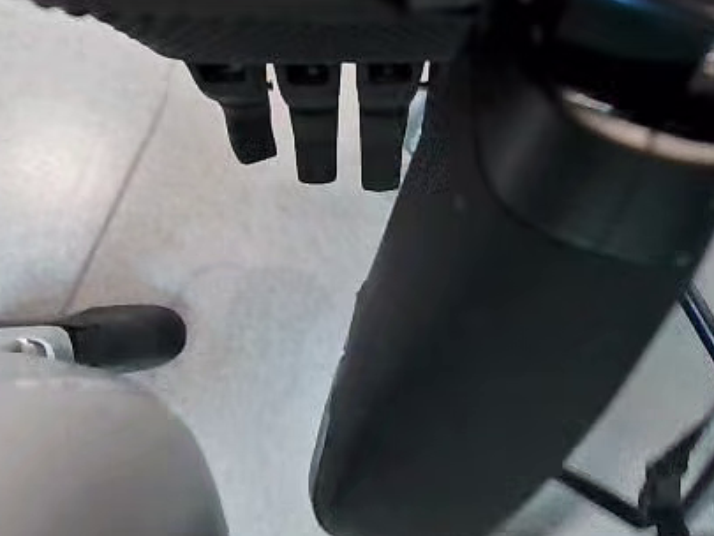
Operator: nearer the camera? the surface at 127,64 or the surface at 420,404
Robot: Comparing how far the surface at 127,64 and the surface at 420,404 are from the camera, the nearer is the surface at 420,404.
Operator: what's the real distance the surface at 420,404 to the surface at 127,64
Robot: The surface at 420,404 and the surface at 127,64 are 602mm apart.
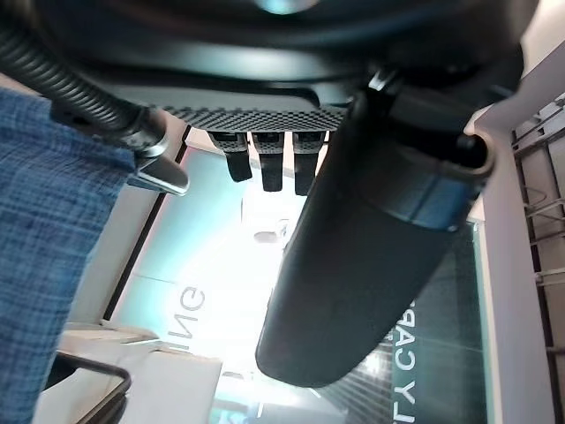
Operator: nearer the camera? the surface at 283,375 or the surface at 236,150
Robot: Comparing how far the surface at 283,375 and the surface at 236,150 are from the camera, the nearer is the surface at 283,375.
Operator: what's the real distance the surface at 115,406 to the surface at 283,375
Robot: The surface at 115,406 and the surface at 283,375 are 621mm apart.
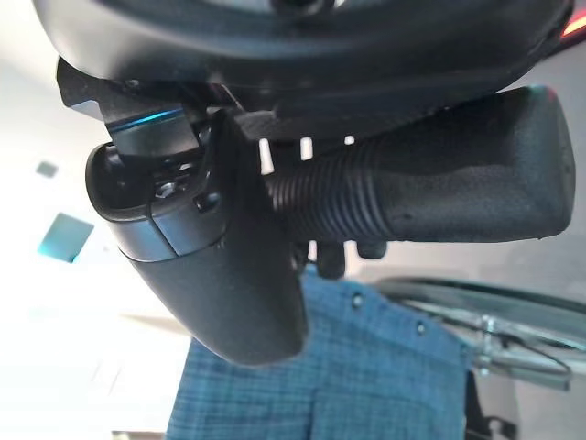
Operator: what's the real distance the surface at 369,187 to the surface at 286,61
Robot: The surface at 369,187 and the surface at 286,61 are 32mm apart.
